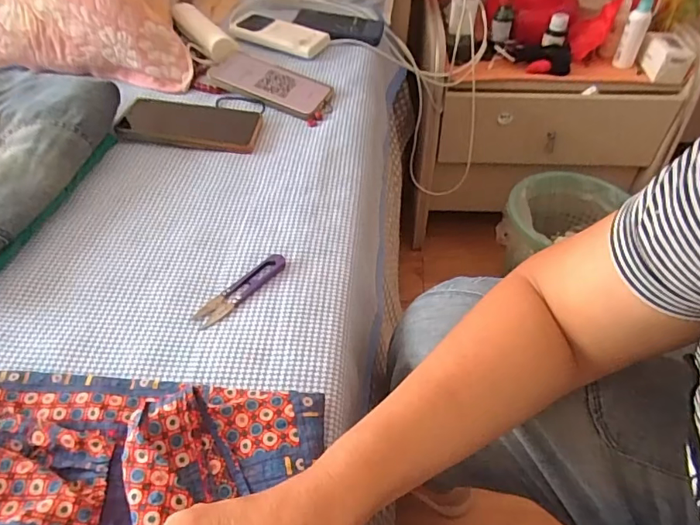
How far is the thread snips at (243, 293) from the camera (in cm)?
44.1
